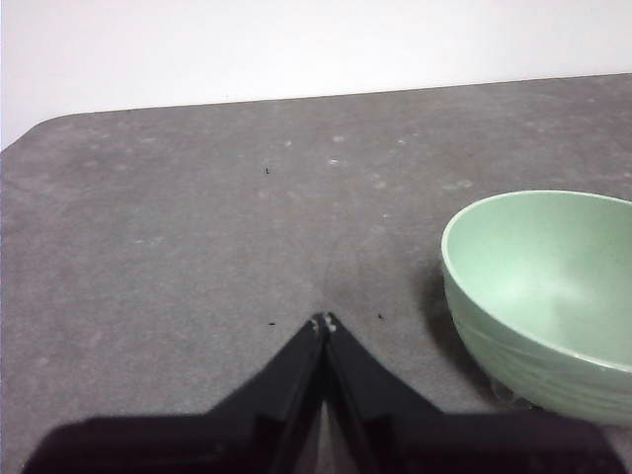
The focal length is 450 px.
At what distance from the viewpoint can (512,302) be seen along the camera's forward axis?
0.977ft

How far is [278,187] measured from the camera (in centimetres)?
49.0

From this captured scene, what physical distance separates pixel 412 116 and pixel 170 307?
0.48m

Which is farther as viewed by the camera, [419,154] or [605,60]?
[605,60]

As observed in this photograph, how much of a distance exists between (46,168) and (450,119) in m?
0.54

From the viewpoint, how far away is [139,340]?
0.30 m

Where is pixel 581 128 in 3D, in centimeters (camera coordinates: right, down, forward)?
(33.9, -14.4, 59.5)

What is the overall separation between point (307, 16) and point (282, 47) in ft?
0.20

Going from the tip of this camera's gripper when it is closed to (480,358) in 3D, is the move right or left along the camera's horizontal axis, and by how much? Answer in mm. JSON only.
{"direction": "right", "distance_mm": 82}

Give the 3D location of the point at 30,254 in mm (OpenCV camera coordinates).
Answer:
(-258, 15, 396)

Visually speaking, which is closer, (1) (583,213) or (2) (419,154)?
(1) (583,213)

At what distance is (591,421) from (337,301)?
0.562 ft

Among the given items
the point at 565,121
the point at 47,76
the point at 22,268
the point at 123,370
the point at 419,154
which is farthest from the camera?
the point at 47,76

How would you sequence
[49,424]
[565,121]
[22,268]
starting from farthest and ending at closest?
1. [565,121]
2. [22,268]
3. [49,424]

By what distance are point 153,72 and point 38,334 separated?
0.55 meters

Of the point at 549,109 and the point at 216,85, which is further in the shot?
the point at 216,85

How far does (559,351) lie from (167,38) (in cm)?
72.5

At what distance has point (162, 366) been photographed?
284 mm

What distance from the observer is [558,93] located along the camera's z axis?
732 mm

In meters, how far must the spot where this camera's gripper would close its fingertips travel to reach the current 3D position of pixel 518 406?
0.17

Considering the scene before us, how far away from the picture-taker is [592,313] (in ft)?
0.94

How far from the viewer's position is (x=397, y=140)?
590 mm

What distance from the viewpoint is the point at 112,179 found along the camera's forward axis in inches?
20.57

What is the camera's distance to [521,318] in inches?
11.42

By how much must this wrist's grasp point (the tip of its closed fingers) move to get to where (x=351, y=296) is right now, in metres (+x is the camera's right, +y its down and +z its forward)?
(0.020, 0.017, 0.200)

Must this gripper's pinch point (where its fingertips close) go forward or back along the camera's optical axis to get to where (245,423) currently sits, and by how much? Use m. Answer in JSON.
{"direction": "back", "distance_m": 0.076}

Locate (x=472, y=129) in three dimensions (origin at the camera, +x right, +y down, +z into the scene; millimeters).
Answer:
(201, -146, 609)
